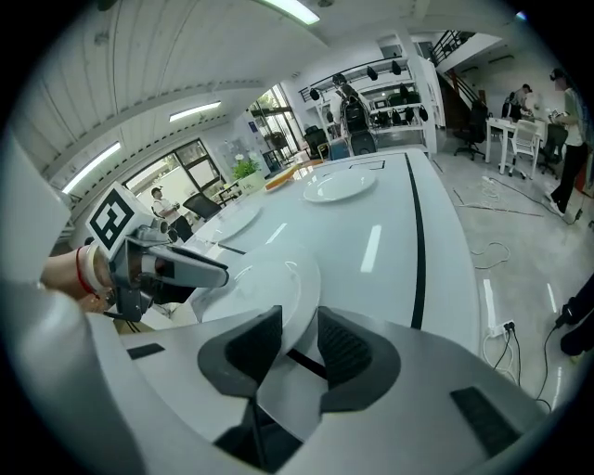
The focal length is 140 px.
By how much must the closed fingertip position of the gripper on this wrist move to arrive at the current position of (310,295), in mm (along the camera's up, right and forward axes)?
(4, 16, 10)

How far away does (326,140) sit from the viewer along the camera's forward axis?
3.097m

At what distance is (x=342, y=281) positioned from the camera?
0.125 m

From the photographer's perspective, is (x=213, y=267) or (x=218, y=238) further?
(x=218, y=238)

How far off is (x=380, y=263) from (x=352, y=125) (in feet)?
6.563

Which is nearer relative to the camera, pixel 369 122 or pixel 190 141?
pixel 369 122

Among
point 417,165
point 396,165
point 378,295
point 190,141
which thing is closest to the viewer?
point 378,295

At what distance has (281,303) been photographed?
0.127 m

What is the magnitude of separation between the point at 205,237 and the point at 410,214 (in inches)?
21.31

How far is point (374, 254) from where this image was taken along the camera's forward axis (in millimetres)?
131

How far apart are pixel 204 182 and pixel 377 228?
16.311 ft

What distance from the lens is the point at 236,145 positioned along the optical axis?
3727 millimetres

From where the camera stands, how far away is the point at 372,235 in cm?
15.0

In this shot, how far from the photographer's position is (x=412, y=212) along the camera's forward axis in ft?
0.484

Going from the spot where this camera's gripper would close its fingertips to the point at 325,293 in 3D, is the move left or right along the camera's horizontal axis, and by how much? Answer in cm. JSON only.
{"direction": "right", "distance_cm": 3.0}

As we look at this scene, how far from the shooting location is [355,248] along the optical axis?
0.482 ft

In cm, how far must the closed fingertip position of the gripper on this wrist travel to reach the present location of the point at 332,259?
6.8

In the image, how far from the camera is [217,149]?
3.363m

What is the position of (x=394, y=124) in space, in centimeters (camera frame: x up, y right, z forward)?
(209.6, 173.6, 183.0)

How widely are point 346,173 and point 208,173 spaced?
4.904m

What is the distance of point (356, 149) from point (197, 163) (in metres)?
4.430

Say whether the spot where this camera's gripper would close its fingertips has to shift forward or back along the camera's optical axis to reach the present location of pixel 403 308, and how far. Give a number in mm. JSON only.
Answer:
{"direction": "back", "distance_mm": 22}

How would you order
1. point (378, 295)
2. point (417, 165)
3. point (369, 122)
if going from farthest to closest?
point (369, 122) > point (417, 165) > point (378, 295)

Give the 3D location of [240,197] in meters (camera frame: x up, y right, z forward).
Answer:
(0.221, -0.309, 0.684)

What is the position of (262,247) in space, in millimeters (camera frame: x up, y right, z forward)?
(-12, -57, 206)

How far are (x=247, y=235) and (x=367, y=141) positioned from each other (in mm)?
1956

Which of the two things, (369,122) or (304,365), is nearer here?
(304,365)
